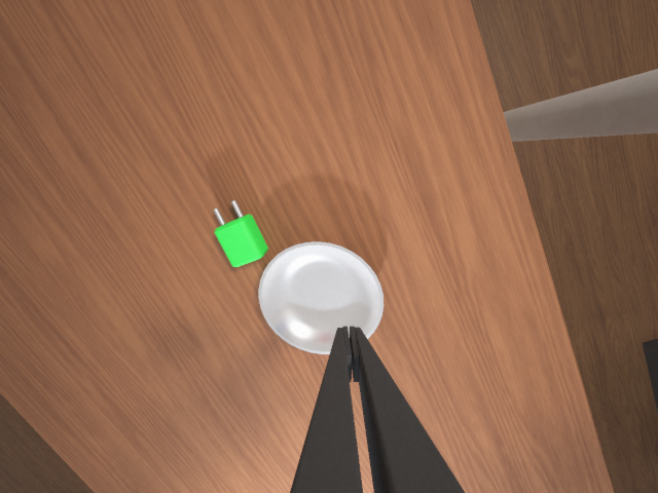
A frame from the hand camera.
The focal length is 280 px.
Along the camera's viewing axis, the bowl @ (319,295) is 10.9in out.
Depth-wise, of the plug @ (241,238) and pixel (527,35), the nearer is the plug @ (241,238).
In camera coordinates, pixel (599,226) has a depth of 42.9in.
